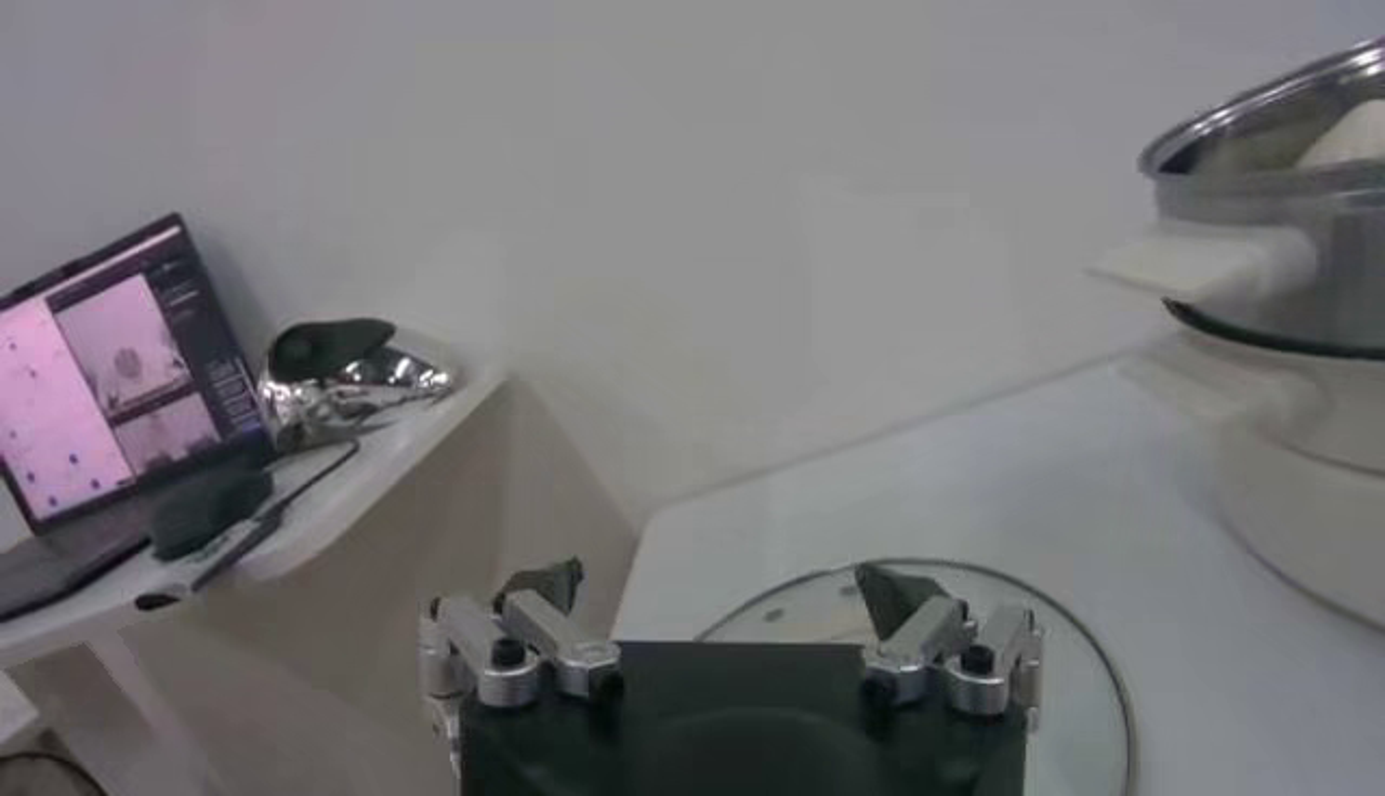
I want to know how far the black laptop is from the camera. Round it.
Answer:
Approx. 73 cm.
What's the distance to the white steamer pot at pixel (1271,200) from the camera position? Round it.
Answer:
Approx. 27 cm.
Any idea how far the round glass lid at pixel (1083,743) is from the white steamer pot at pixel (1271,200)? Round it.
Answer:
Approx. 25 cm.
